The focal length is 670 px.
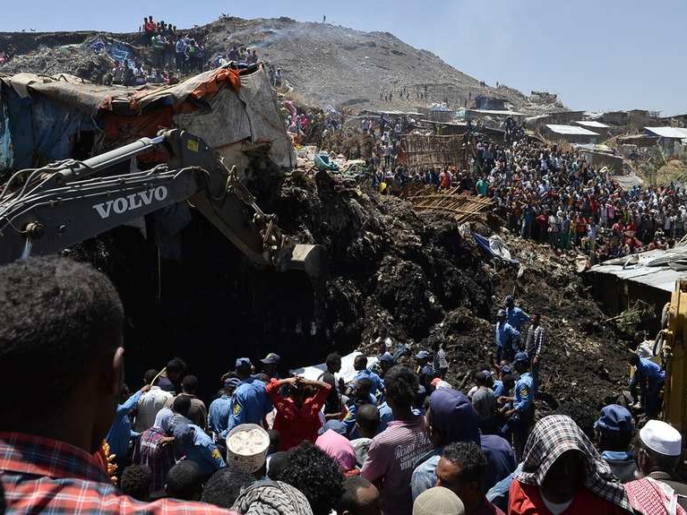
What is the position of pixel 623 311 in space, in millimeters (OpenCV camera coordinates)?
(6097, 1169, 14483)

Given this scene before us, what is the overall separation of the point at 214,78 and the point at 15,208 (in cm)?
577

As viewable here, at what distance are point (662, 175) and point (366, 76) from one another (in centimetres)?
2924

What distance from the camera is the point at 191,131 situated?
1133 centimetres

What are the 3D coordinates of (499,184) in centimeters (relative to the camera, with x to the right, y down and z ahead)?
(525, -247, 2246)

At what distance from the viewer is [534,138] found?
35165mm

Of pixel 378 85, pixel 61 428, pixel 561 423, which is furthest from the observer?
pixel 378 85

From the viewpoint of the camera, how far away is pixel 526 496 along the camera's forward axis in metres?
3.12

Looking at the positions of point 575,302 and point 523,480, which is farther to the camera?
point 575,302

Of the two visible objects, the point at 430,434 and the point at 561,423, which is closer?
the point at 561,423

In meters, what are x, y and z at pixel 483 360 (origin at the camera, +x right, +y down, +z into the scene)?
(2.39, 1.76, 11.39)

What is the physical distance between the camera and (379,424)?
5233 mm

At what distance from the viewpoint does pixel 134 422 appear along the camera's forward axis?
6135 mm

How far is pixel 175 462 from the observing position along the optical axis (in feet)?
15.7

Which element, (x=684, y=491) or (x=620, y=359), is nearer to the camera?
(x=684, y=491)

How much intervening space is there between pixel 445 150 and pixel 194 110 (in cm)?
1623

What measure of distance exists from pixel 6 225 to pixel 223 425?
2645 mm

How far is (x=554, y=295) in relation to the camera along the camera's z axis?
588 inches

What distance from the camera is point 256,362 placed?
11508 millimetres

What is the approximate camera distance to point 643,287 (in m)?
13.9

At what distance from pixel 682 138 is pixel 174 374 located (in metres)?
42.1

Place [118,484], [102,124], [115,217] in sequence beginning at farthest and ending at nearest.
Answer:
[102,124], [115,217], [118,484]

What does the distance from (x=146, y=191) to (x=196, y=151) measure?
1.58 meters
